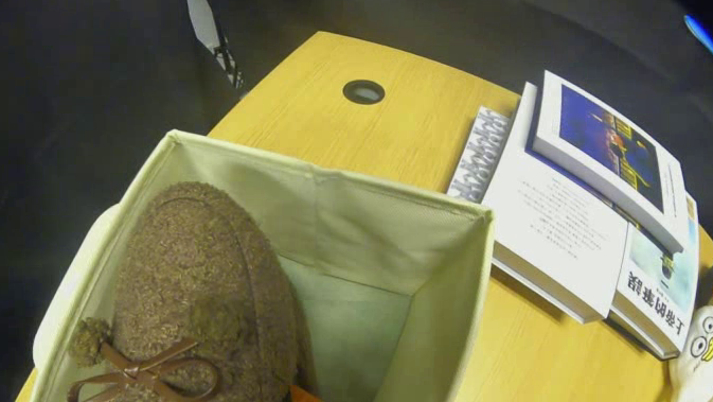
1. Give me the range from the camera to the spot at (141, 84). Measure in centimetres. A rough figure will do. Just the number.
64
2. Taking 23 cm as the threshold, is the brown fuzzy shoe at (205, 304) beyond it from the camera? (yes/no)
no
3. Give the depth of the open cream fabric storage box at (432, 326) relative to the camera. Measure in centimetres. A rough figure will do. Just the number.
20
